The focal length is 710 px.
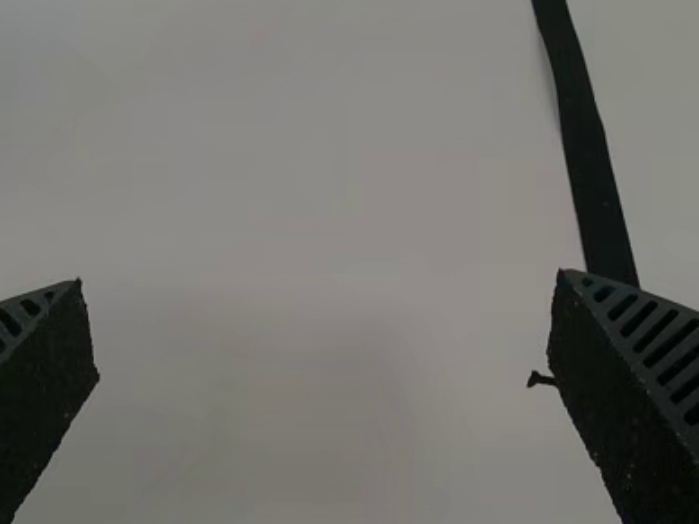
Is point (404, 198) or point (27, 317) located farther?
point (404, 198)

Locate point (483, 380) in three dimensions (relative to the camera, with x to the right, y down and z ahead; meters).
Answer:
(0.059, 0.052, 0.308)

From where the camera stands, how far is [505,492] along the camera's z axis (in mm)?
276

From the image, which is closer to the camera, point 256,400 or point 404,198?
point 256,400

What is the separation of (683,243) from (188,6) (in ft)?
1.163

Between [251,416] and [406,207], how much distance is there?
0.140 metres

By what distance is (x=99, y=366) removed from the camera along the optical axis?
1.034 ft

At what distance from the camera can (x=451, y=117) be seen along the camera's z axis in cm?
42.0

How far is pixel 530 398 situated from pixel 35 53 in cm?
37.7

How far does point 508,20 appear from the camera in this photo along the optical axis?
1.581 ft

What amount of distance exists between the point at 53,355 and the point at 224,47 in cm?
38.9

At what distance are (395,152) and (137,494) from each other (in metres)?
0.226

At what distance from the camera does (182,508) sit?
274 millimetres

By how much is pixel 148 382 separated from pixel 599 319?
0.807ft

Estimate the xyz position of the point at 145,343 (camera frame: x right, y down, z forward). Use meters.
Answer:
(-0.093, 0.037, 0.323)

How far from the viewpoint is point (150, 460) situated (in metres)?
0.287

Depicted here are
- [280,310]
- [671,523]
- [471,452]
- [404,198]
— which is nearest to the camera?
[671,523]

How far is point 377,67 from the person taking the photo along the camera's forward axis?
0.450 meters

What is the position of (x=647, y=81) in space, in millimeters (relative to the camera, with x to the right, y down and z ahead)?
(184, -111, 437)

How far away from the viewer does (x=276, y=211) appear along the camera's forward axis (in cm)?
37.4

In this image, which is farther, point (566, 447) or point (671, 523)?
point (566, 447)

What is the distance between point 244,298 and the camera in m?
0.338

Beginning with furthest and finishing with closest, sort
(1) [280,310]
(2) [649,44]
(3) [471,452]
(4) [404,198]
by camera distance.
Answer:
(2) [649,44] → (4) [404,198] → (1) [280,310] → (3) [471,452]
